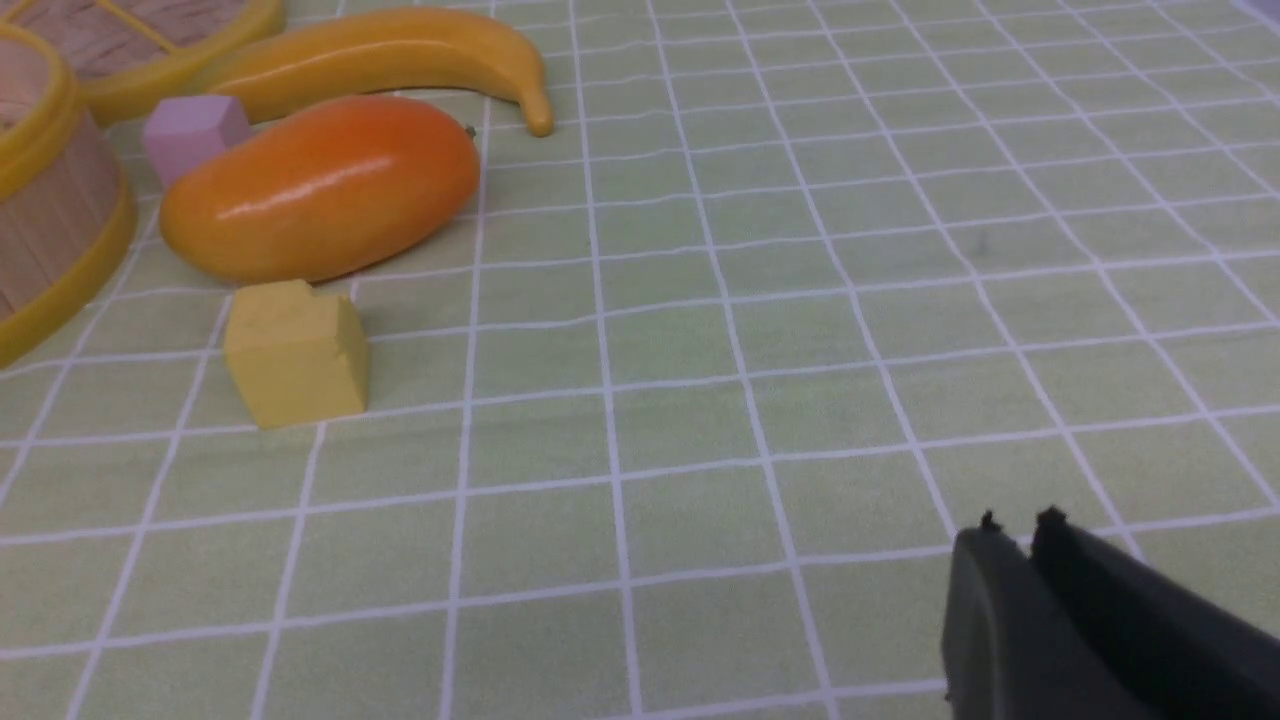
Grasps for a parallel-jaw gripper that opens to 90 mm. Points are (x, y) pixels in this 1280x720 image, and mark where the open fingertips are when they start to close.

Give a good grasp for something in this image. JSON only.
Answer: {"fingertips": [[224, 384], [397, 356]]}

